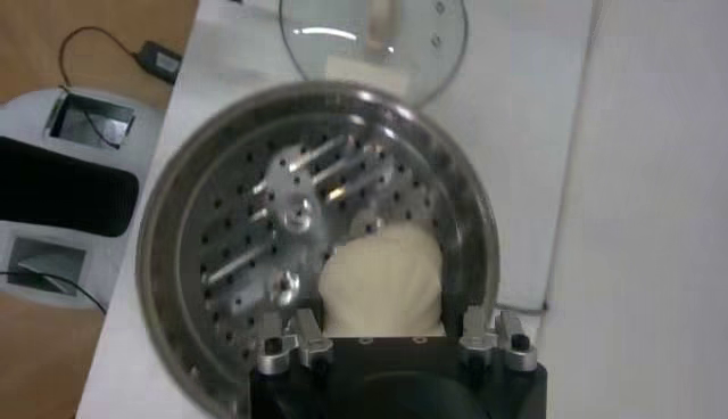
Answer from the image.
- How much farther than the perforated tray at (250, 215) is pixel (570, 111) from the camera?
A) 21.5 cm
B) 12.3 cm
- A
- What's the z-distance of pixel (655, 377) from the camera?
A) 55.8 cm
B) 86.2 cm
C) 133.2 cm
- A
- please estimate depth for pixel (526, 298)
A) 99.2 cm
B) 54.8 cm
C) 16.7 cm
D) 30.3 cm
- B
